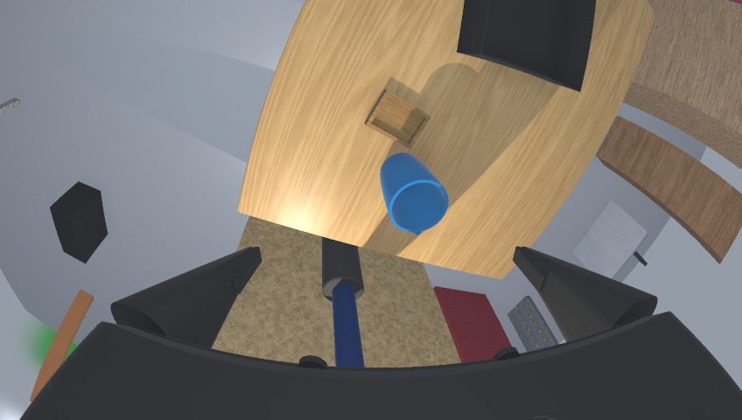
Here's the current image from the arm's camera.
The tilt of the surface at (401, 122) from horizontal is 0 deg.
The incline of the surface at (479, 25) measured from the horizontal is 89 deg.
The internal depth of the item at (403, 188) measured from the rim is 3.9 inches.
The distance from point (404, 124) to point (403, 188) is 4.6 inches.
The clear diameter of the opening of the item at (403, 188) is 2.9 inches.
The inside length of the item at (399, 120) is 2.7 inches.
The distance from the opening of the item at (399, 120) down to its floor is 0.3 inches.
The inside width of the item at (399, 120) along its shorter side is 1.9 inches.
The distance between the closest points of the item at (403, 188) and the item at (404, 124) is 0.4 inches.
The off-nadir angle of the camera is 34 deg.
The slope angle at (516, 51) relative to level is 0 deg.
